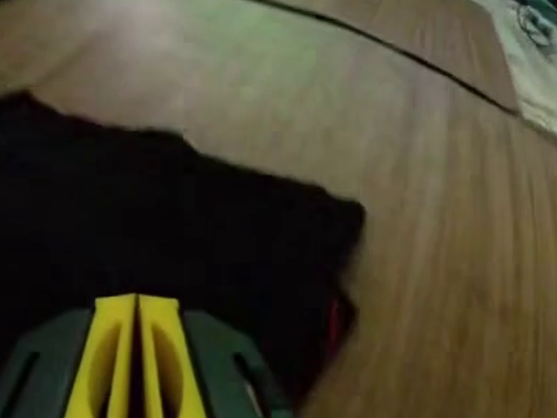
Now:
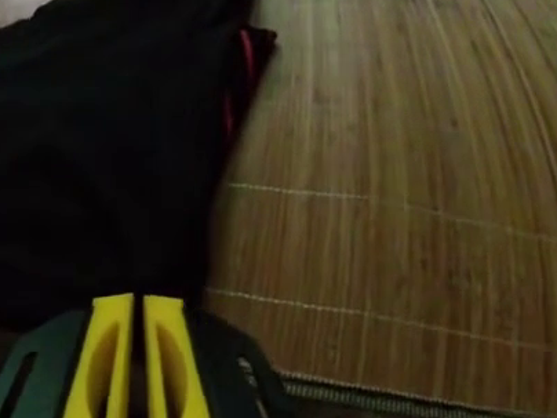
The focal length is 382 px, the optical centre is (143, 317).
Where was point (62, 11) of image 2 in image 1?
[167, 153]
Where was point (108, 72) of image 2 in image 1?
[198, 279]
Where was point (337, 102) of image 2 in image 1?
[380, 407]
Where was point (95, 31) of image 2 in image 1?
[198, 206]
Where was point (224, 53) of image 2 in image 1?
[312, 324]
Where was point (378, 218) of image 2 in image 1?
out of view
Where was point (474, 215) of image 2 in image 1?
out of view
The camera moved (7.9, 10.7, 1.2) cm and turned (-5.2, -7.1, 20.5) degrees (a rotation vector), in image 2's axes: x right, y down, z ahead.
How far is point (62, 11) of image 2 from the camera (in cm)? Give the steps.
Same point in image 1: (167, 153)
Lens distortion: too large to triangulate
Depth by eye ≈ 28.9 cm
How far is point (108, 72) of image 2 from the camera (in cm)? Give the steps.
Same point in image 1: (198, 279)
Lens distortion: too large to triangulate
Depth by eye ≈ 24.1 cm
